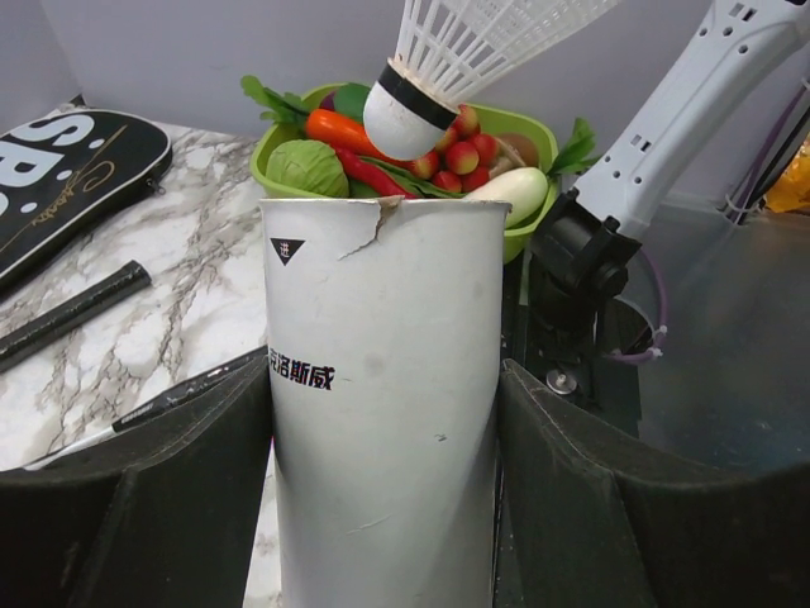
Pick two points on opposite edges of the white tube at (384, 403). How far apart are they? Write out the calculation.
Real size ≈ 5.6 cm
Opposite edges: (274, 403), (494, 403)
Size in the image = 494 - 274 = 220 px
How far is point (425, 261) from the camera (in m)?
0.107
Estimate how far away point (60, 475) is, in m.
0.065
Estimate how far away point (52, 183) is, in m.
0.620
